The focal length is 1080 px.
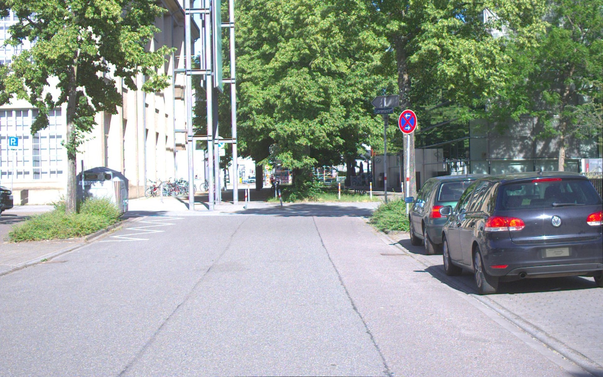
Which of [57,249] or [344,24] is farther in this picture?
[344,24]

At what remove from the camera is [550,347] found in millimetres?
9740

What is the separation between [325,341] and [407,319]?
65.4 inches

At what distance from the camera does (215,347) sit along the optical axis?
31.1 feet

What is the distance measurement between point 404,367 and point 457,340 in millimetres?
1435

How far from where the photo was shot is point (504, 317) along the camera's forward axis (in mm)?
11704

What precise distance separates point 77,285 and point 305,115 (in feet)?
111

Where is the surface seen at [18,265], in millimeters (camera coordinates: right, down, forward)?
(-5108, 1454, 19518)

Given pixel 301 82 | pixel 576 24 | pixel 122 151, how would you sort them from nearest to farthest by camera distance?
pixel 301 82 → pixel 576 24 → pixel 122 151

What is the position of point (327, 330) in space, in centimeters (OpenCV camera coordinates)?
(28, 143, 1063)

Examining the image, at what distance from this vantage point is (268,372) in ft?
27.2

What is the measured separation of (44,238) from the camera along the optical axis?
2561 centimetres

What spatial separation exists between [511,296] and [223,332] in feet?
14.4

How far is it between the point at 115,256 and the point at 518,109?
3149 centimetres

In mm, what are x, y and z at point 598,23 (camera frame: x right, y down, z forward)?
(12847, -6885, 46277)

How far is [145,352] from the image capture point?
30.7ft

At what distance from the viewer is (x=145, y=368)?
28.0 ft

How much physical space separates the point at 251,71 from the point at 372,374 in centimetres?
4479

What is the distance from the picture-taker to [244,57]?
52.1m

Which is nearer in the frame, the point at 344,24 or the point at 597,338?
the point at 597,338

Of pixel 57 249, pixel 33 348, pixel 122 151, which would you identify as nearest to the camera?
pixel 33 348

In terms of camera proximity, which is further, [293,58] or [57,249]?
[293,58]

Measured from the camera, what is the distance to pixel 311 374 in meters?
8.24
